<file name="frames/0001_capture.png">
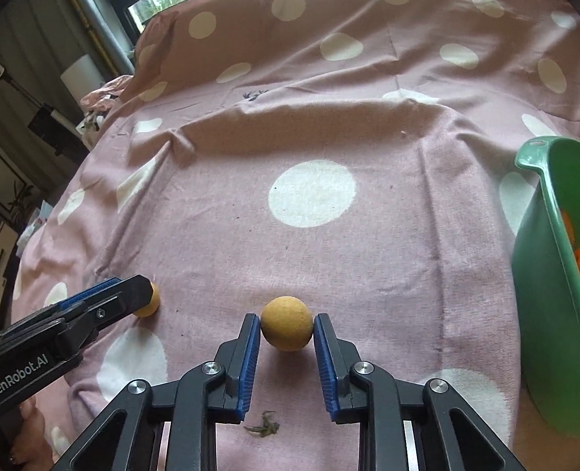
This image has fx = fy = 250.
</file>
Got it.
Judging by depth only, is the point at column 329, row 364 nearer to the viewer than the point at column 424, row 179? Yep.
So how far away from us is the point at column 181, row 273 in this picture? 17.7 cm.
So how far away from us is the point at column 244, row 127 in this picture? 22.9 cm.
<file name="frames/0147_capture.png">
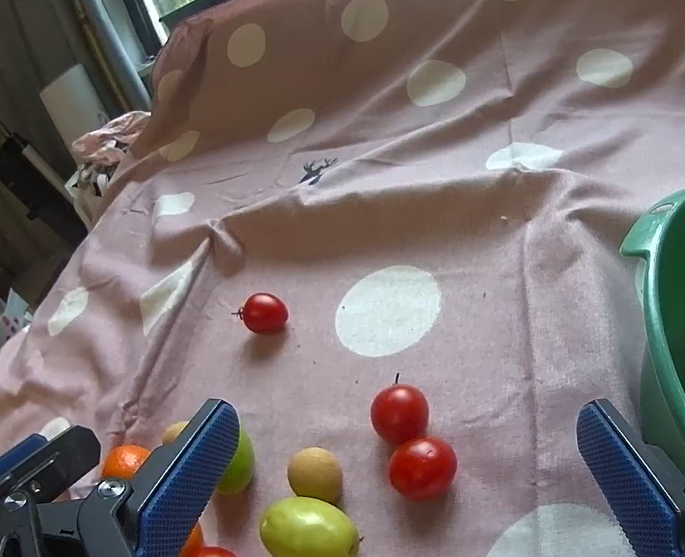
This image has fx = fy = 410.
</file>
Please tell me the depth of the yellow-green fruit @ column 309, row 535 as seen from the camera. 13.9 cm.
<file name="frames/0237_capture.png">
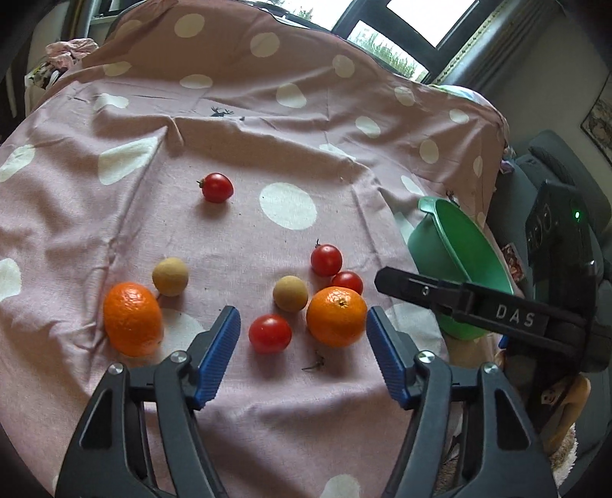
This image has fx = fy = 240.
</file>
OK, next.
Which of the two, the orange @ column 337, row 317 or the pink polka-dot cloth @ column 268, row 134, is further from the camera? The pink polka-dot cloth.
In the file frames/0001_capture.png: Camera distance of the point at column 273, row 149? 22.6 cm.
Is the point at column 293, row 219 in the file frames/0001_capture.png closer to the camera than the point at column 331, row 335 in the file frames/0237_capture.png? Nope.
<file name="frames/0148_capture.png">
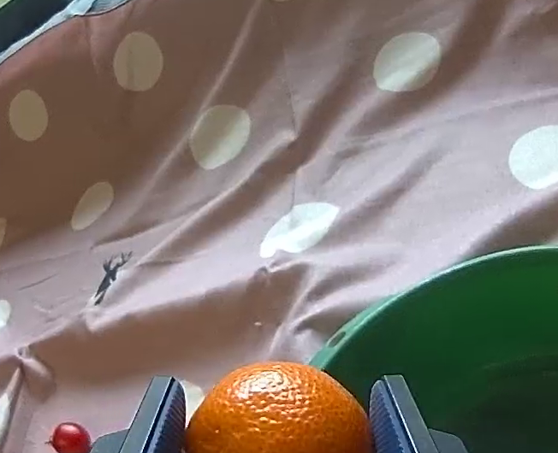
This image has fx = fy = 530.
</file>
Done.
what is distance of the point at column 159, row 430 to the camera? 9.4 cm.
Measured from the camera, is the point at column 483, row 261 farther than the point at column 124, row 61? Nope.
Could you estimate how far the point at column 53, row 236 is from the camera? 61.2 cm.
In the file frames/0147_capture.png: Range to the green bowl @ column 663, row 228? 12.5 cm.
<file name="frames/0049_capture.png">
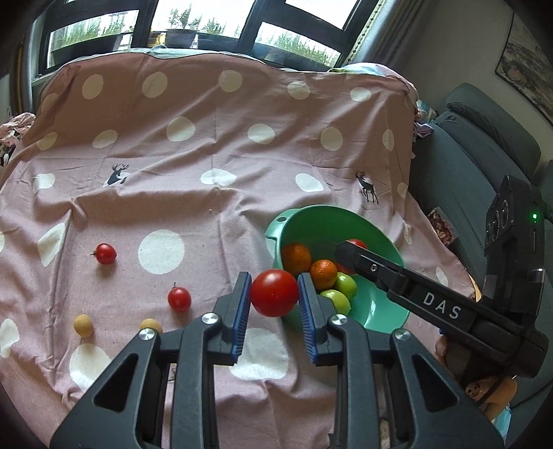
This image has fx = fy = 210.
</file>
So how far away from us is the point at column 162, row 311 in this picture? 20.8 cm.
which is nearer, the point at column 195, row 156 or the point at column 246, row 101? The point at column 195, row 156.
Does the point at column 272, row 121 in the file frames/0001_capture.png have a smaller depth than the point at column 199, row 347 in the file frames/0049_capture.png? Nope.
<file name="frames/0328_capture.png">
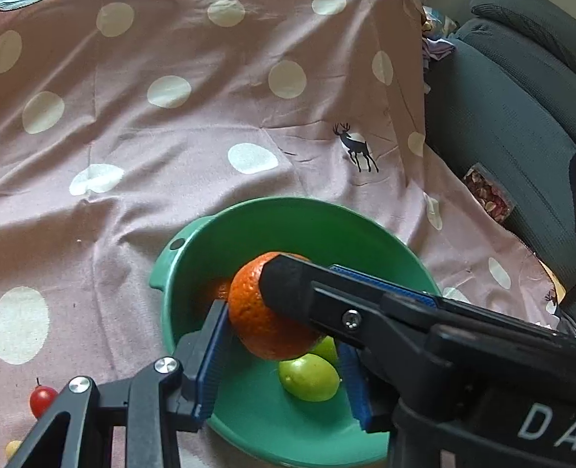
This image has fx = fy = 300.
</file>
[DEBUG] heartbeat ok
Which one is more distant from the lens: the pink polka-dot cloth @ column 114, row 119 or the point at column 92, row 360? The pink polka-dot cloth @ column 114, row 119.
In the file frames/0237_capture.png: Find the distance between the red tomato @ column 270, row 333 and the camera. 13.9 cm.
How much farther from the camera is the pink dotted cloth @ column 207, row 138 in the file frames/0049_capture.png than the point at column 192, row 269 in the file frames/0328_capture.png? 22.8 cm.
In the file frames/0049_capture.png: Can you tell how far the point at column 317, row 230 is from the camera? 32.2 cm.
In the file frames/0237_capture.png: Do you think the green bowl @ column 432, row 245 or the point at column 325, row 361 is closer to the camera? The point at column 325, row 361.
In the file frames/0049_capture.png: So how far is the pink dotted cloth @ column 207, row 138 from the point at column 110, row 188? 24.5 cm.
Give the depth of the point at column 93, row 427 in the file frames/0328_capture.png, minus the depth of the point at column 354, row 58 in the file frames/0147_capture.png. -43.8 cm.
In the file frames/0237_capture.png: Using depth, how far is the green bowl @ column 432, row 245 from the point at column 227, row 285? 20.6 cm.
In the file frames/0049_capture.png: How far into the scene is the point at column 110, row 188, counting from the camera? 24.3 cm.
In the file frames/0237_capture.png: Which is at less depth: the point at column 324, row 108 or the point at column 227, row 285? The point at column 227, row 285.
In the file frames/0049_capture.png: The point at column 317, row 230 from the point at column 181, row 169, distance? 26.9 cm.
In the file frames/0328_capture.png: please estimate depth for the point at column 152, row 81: 38.4 cm.
